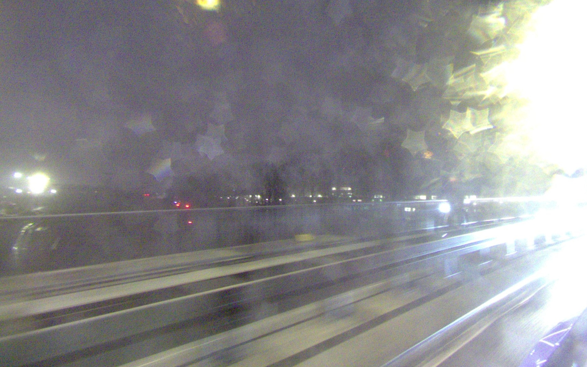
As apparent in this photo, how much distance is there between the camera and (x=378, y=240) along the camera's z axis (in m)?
65.4

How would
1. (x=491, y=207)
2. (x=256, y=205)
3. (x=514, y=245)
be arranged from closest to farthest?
(x=256, y=205) < (x=514, y=245) < (x=491, y=207)

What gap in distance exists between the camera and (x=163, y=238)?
71.1m

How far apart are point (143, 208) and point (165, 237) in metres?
74.2

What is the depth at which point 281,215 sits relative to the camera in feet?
21.3

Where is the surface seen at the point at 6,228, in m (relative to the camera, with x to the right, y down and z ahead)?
(-3.34, 0.51, 3.72)

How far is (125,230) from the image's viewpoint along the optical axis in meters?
4.55

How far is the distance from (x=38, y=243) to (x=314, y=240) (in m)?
64.8

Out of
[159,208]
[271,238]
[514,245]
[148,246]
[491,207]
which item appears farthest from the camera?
[271,238]

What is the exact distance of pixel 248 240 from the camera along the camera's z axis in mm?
67490

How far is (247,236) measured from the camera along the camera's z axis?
74.0 metres

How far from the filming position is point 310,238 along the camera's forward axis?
230 ft

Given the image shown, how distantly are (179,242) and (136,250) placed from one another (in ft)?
36.0

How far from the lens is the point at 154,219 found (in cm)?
472

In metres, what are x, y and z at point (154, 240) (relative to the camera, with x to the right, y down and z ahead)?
(-29.93, 11.72, 68.74)

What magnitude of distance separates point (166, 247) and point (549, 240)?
2367 inches

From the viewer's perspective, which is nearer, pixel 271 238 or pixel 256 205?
pixel 256 205

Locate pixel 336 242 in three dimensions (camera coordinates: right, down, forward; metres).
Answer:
(8.67, 11.63, 65.09)

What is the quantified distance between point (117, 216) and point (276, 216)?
2.93m

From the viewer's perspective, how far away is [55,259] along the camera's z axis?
49.1m

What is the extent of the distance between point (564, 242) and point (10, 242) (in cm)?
1095

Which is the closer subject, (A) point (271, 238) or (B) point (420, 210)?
(B) point (420, 210)

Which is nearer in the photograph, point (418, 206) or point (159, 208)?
point (159, 208)
